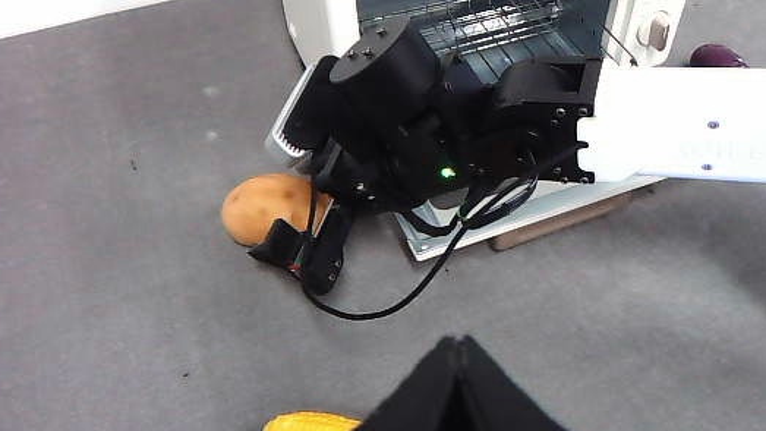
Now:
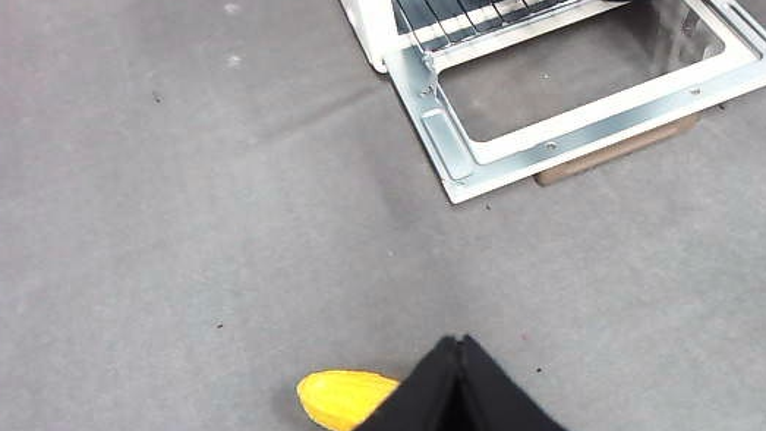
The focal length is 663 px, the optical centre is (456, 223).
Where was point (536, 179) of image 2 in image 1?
[491, 245]
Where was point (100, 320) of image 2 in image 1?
[64, 368]
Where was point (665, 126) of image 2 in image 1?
[603, 202]
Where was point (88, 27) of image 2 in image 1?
[71, 101]
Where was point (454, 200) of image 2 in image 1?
[418, 257]
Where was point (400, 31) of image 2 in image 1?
hidden
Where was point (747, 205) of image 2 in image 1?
[676, 274]
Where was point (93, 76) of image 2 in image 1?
[72, 144]
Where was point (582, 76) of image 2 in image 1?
hidden
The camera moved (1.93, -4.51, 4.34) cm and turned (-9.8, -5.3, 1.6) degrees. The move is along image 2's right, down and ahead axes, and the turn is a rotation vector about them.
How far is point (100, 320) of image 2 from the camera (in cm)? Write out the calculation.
In image 1: (64, 368)
Lens distortion: small
Without the rotation = (64, 368) rotated by (9.8, 5.3, -1.6) degrees = (153, 258)
Parallax in y = 258 - 320 = -62 px
Pixels from centre = 258 - 223 = 35 px
Depth = (focal length * move down - pixels from centre * move ahead) / parallax = (663 * (-4.51) - 35 * 4.34) / (-62) = (-2990.13 - 151.9) / (-62) = -3142.03 / (-62) = 50.7 cm
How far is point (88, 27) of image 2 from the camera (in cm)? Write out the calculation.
In image 1: (71, 101)
Lens distortion: small
Without the rotation = (71, 101) rotated by (9.8, 5.3, -1.6) degrees = (129, -2)
Parallax in x = 129 - 88 = 41 px
Pixels from centre = 129 - 456 = -327 px
Depth = (focal length * move right - pixels from centre * move ahead) / parallax = (663 * 1.93 - (-327) * 4.34) / 41 = (1279.59 - (-1419.18)) / 41 = 2698.77 / 41 = 65.8 cm
